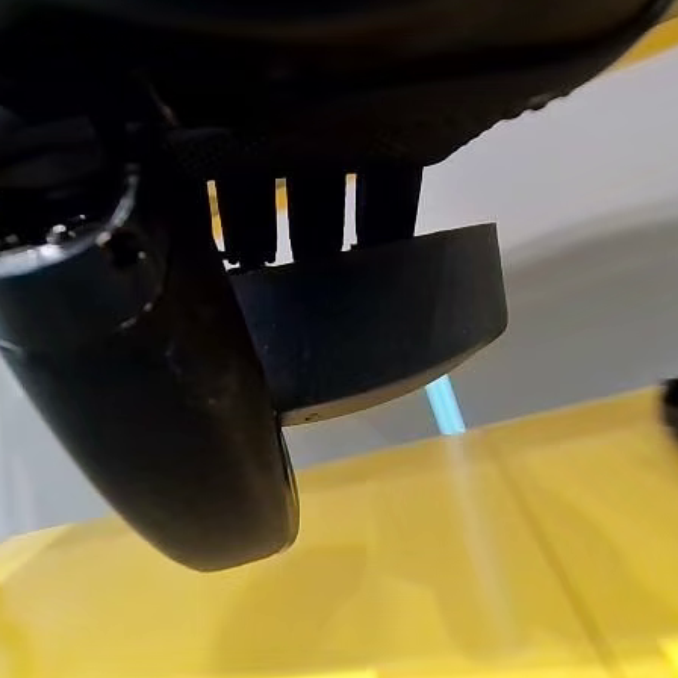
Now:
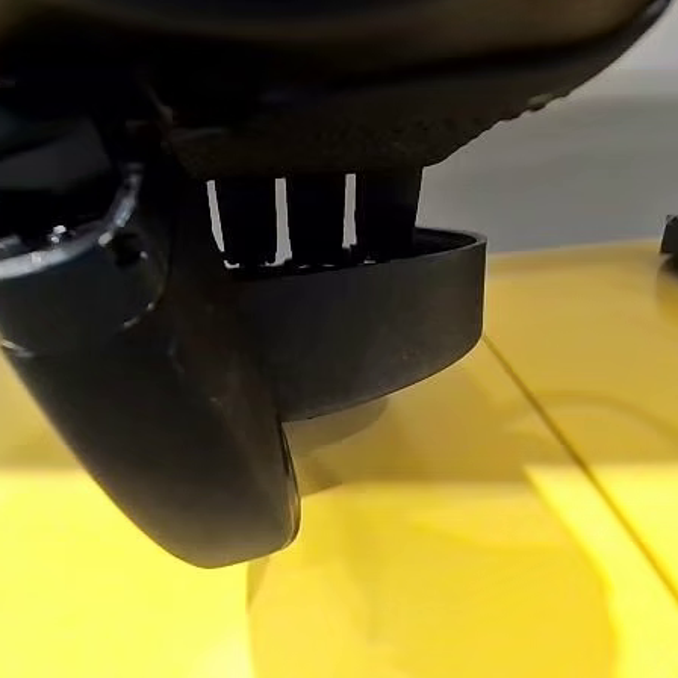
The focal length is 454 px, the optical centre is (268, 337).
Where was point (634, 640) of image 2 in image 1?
out of view
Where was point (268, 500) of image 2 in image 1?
on the gripper
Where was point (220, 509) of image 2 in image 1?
on the gripper
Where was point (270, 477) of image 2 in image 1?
on the gripper
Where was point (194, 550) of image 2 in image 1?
on the gripper
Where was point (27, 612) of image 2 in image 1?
out of view
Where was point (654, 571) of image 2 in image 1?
out of view
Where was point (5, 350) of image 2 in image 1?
on the gripper
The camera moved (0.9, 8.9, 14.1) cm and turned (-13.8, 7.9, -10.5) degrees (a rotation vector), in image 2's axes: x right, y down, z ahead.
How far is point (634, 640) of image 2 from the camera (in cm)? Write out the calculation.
Same point in image 1: out of view, so can't triangulate
Estimated depth: about 11.3 cm
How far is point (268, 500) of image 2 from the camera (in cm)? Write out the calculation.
Same point in image 1: it moves with the camera, so can't triangulate
Estimated depth: about 6.9 cm
